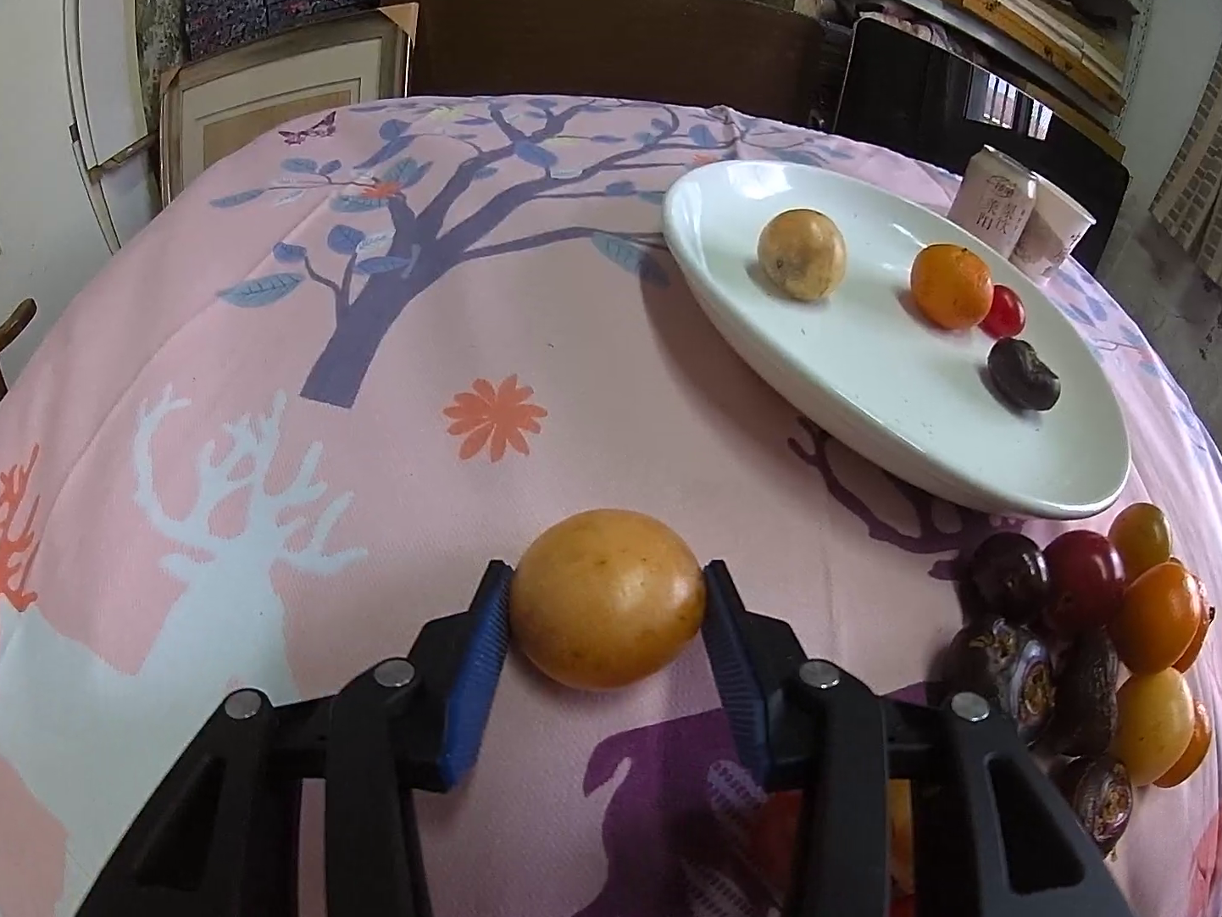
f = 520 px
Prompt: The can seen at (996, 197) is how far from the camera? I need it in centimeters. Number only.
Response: 28.2

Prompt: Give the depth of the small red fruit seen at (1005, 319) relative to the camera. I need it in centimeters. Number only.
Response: 21.9

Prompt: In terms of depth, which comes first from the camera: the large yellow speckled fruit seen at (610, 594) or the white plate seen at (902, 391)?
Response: large yellow speckled fruit

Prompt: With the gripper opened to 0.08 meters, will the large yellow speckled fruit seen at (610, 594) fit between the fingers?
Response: yes

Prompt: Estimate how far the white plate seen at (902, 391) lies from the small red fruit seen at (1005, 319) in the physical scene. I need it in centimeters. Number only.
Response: 11.7

